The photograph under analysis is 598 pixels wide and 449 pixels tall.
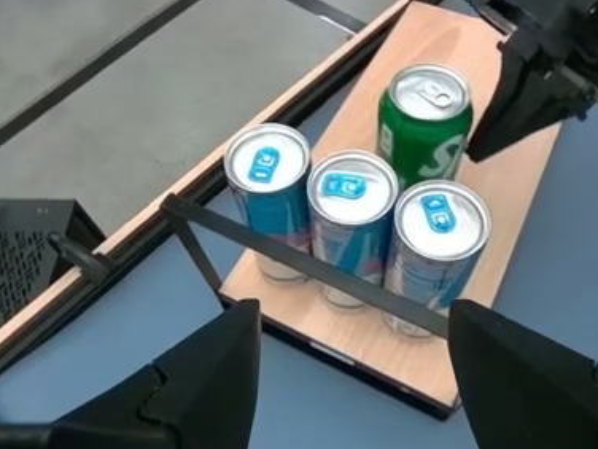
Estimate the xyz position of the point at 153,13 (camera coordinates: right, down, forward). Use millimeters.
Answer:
(-545, -789, 1941)

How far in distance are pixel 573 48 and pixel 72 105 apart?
1.727 m

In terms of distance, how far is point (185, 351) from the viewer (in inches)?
3.13

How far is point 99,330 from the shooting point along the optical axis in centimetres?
45.3

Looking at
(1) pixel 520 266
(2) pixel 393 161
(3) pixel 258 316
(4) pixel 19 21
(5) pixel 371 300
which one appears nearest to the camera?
(3) pixel 258 316

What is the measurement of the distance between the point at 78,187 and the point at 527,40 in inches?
58.21

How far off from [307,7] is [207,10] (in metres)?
0.374

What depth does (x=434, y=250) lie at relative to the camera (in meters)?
0.273

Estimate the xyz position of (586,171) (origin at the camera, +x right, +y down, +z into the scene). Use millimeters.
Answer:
(279, -52, 494)

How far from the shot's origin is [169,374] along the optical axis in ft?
0.233

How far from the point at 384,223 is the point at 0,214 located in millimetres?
788

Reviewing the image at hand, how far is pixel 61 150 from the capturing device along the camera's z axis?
1.652 metres

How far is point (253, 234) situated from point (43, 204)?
2.328 ft

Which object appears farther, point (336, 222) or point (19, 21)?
point (19, 21)

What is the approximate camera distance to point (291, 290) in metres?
0.407

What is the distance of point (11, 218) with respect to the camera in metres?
0.858

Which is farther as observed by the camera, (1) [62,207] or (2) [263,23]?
(2) [263,23]

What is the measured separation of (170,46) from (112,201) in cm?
65.2

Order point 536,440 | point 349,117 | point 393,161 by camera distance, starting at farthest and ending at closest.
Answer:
point 349,117 > point 393,161 > point 536,440

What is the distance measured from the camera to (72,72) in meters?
1.824

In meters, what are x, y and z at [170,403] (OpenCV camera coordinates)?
(-0.016, 0.022, 0.063)

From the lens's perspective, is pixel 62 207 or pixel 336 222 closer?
pixel 336 222

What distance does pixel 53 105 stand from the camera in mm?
1754
